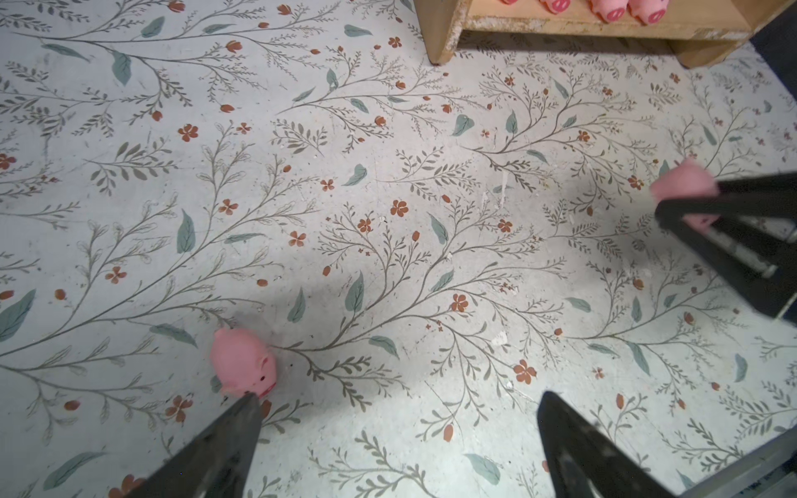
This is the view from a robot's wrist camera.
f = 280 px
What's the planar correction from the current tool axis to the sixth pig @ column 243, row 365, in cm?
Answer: left 9.8 cm, then down 5.5 cm
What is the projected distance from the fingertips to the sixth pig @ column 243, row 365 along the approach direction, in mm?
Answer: 68 mm
